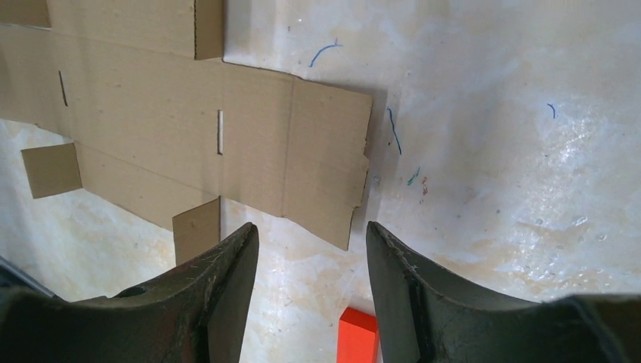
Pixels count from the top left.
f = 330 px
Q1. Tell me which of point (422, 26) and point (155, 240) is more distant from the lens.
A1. point (155, 240)

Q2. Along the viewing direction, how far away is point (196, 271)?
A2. 88 mm

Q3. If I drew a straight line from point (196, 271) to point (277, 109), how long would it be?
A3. 124 mm

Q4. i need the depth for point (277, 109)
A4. 192 mm

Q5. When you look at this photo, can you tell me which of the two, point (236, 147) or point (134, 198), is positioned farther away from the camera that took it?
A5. point (134, 198)

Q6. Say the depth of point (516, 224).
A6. 154 mm

